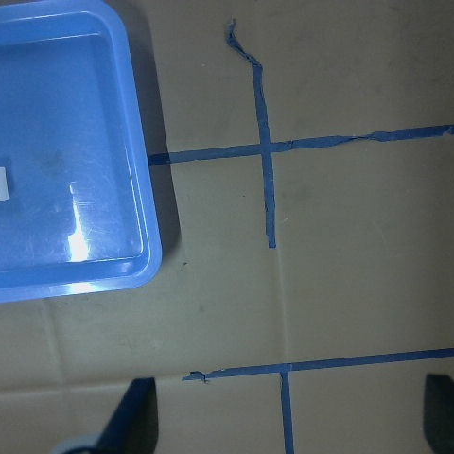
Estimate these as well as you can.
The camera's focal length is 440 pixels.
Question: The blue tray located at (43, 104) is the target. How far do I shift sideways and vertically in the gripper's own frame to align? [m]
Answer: 0.215 m left, then 0.145 m up.

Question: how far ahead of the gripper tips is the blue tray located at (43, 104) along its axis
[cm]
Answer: 27.7 cm.

